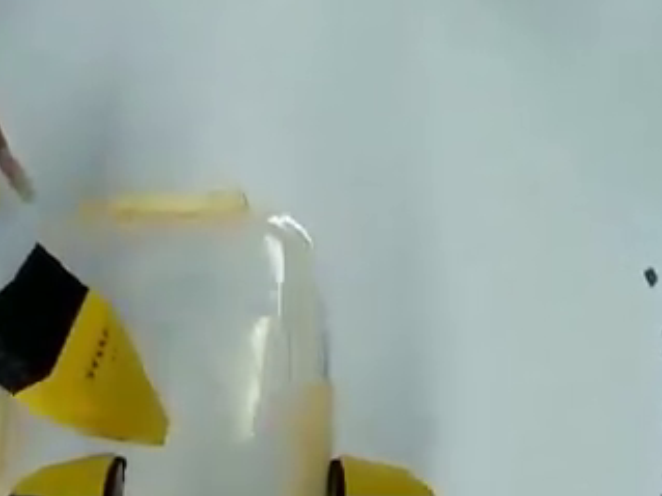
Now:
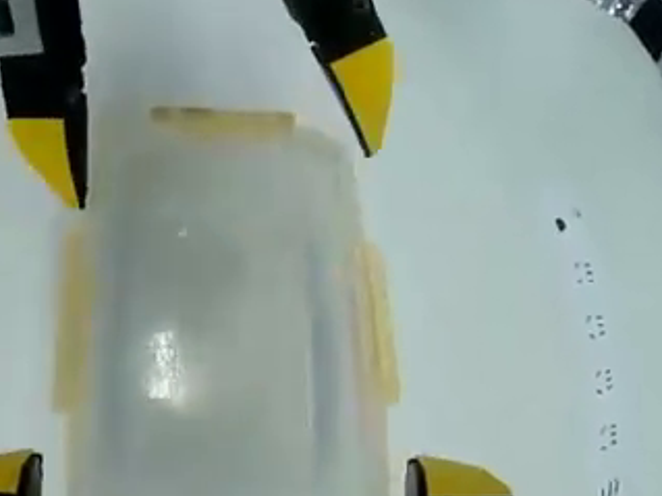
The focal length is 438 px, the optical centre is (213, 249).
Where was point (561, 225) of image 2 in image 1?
[652, 277]
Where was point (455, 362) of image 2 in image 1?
[482, 465]
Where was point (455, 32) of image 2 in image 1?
[533, 16]
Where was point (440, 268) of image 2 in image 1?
[484, 347]
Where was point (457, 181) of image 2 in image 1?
[523, 224]
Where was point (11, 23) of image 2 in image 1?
moved
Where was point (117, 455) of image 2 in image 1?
out of view
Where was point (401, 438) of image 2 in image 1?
out of view
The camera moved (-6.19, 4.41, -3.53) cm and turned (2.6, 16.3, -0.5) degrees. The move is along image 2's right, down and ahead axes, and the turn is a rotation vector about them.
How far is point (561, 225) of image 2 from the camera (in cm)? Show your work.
Match in image 1: (652, 277)
Lens distortion: too large to triangulate
Estimated depth ≈ 26.0 cm
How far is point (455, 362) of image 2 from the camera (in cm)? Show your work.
Match in image 1: (482, 465)
Lens distortion: too large to triangulate
Estimated depth ≈ 21.4 cm
